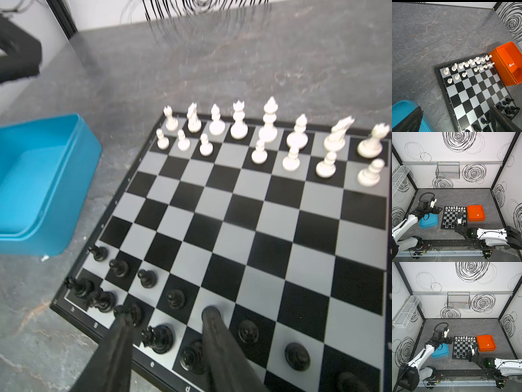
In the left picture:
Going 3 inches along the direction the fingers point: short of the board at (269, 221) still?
Yep
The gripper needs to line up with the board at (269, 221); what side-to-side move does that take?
Right 4.0 inches
